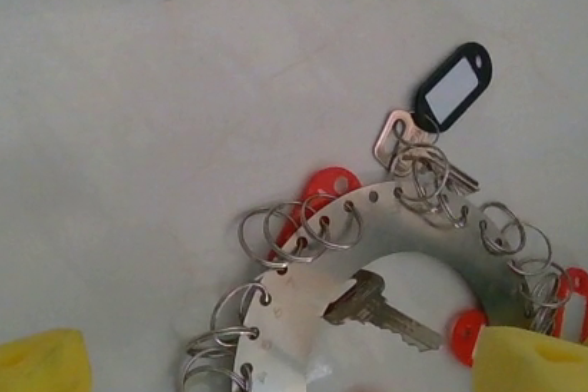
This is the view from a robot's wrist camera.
Suppose two grippers wait at opposite side edges of the image. Which one, right or left, has the longer reach to the oval black key tag @ x=461, y=79? -> left
Does nudging the oval black key tag @ x=461, y=79 on its right side, as the camera sees it, move it farther or closer, relative to the silver metal key @ x=362, y=304? -> closer
